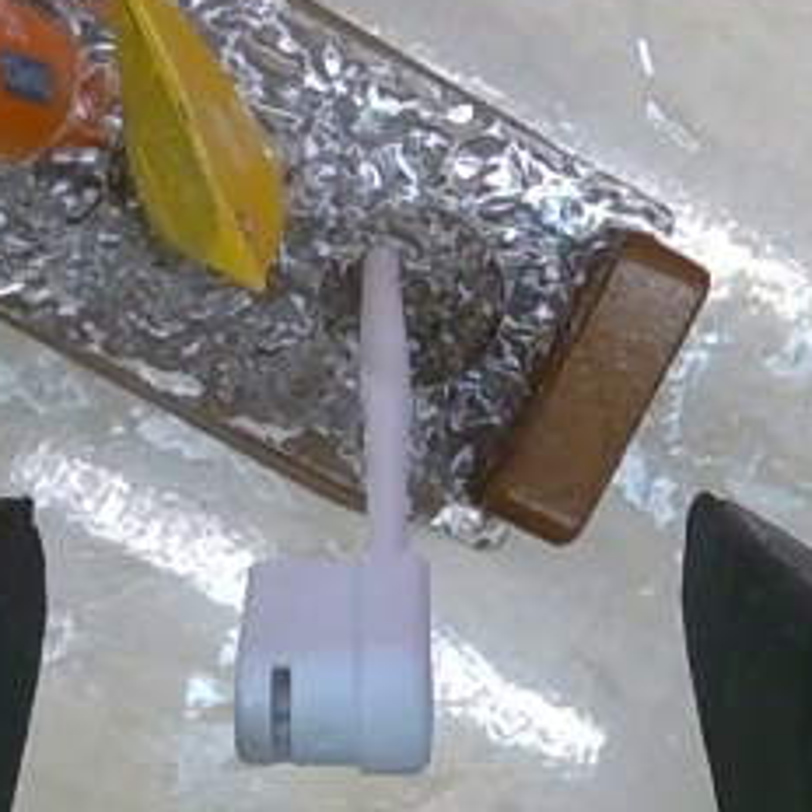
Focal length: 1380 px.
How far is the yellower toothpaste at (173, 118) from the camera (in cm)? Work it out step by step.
Physical size ≈ 4.1 cm
Endpoints: (112, 8), (265, 283)
Apparent size = sqrt((265 - 112)^2 + (283 - 8)^2) = 315 px
Distance = focal length * physical size / apparent size = 1380 * 4.1 / 315 = 18.0 cm
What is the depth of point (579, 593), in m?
0.37
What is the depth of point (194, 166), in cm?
17.6
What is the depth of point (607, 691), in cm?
37.3
